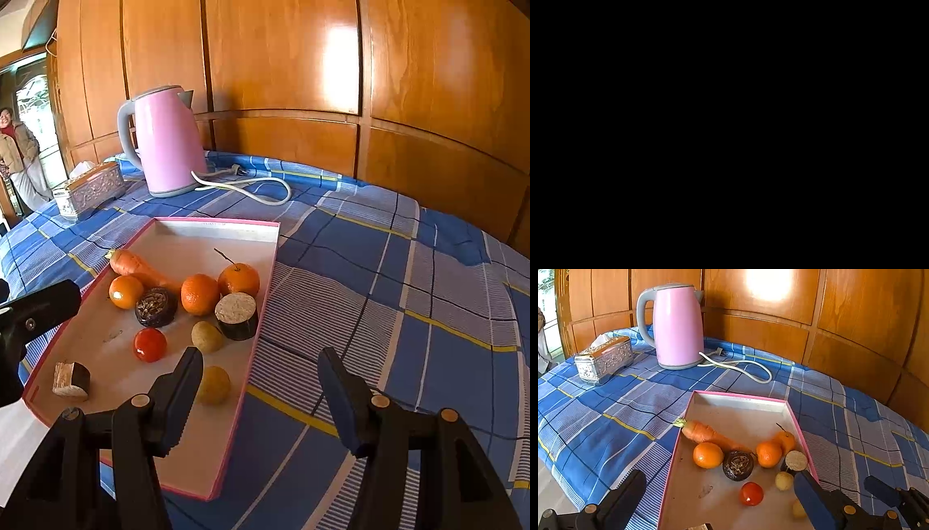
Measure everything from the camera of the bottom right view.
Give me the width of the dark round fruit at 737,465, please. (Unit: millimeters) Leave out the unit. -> 40
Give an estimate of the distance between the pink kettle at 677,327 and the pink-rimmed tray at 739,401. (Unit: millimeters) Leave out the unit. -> 263
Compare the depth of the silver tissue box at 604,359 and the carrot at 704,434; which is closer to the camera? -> carrot
